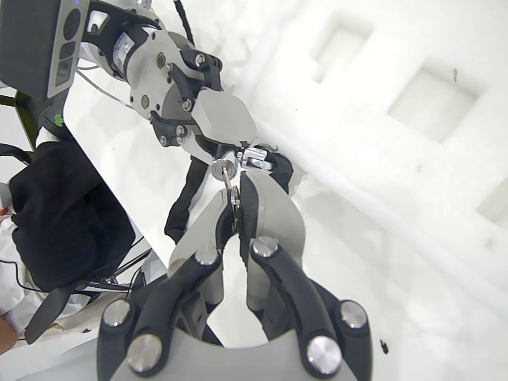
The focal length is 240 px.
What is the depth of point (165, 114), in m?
0.198
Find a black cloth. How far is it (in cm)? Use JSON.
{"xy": [73, 229], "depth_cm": 51.6}
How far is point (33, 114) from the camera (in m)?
0.902
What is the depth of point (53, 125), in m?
0.600
